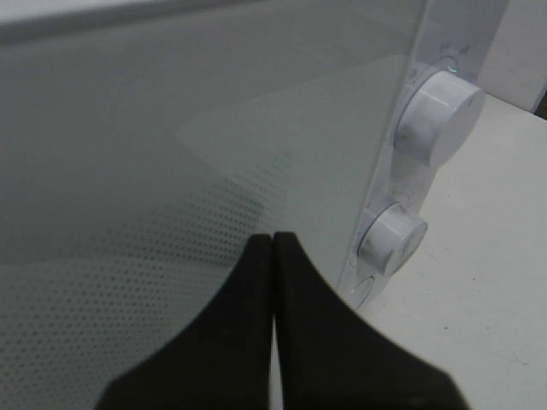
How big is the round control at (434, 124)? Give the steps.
Actual size ≈ 3.4 cm
Edge pixels: (416, 159), (460, 78)
Size in the image = √((460 − 416)² + (159 − 78)²) = 92 px
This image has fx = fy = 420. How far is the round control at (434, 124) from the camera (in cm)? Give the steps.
Depth = focal length × actual size / size in the image = 420 × 3.4 / 92 = 15.5 cm
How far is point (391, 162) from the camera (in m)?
0.186
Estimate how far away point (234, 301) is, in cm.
8.3
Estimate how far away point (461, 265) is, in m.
0.357
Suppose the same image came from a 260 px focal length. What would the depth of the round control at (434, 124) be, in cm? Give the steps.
Depth = focal length × actual size / size in the image = 260 × 3.4 / 92 = 9.6 cm
